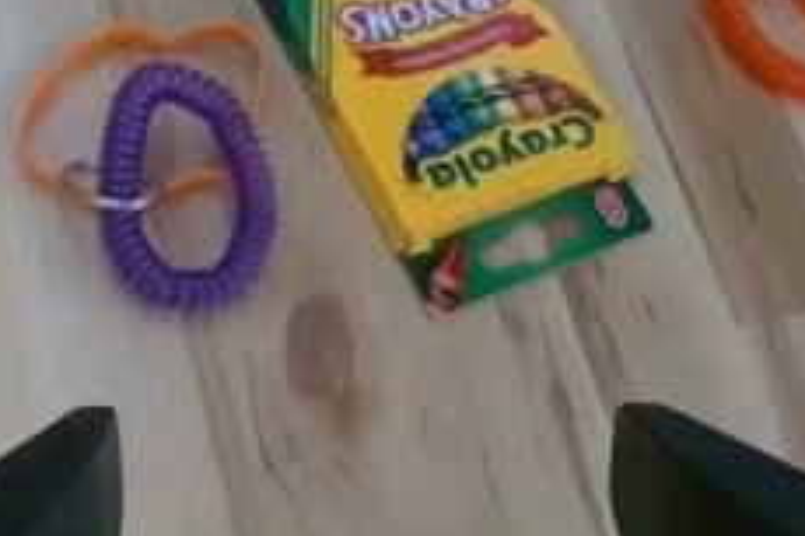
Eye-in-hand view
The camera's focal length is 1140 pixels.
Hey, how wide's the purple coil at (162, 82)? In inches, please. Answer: 1.6in
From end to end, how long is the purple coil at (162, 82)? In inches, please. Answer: 2.3in
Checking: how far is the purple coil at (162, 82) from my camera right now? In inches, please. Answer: 10.4in
